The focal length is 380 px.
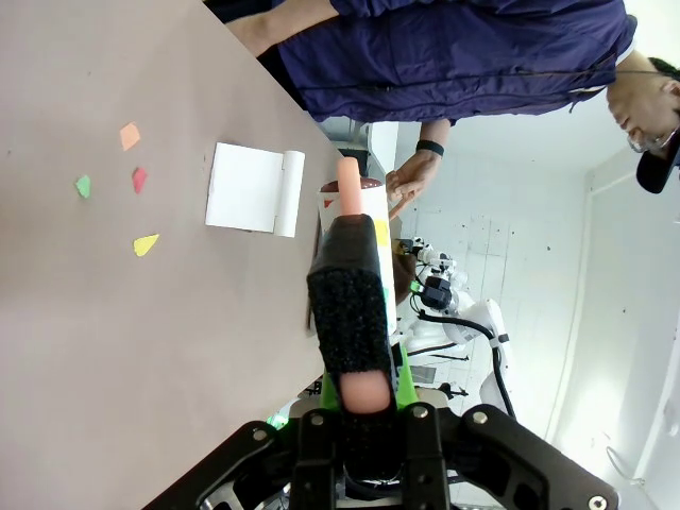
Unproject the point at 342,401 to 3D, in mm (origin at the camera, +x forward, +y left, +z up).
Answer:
(101, 1, -35)

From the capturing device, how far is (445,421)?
0.100 metres

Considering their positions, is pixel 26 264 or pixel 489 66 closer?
pixel 26 264

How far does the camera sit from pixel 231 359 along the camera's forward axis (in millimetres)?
548

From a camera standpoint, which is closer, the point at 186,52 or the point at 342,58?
the point at 186,52

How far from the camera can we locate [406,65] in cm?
55.1

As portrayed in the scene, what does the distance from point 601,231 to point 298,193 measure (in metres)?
3.676

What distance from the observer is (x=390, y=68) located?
0.559 m

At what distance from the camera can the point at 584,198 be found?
3.559 meters

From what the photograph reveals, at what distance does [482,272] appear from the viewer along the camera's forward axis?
3.899 meters

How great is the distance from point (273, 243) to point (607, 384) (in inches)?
120.63

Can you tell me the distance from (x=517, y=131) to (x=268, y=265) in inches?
134.54

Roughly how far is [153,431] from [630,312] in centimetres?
312.6

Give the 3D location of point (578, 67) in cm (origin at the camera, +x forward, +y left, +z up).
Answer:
(49.2, -38.3, 34.4)

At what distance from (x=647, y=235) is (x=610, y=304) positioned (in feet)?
2.466

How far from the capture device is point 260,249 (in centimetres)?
59.8

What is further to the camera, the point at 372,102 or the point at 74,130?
the point at 372,102

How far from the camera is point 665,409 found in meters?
1.708

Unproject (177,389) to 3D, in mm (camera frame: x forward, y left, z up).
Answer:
(423, 206, -140)

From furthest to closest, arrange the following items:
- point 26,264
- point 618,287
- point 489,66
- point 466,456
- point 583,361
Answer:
point 583,361 → point 618,287 → point 489,66 → point 26,264 → point 466,456

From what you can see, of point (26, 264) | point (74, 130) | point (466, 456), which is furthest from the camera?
point (74, 130)

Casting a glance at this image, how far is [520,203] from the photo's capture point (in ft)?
12.498

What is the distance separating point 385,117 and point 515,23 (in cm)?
32.1
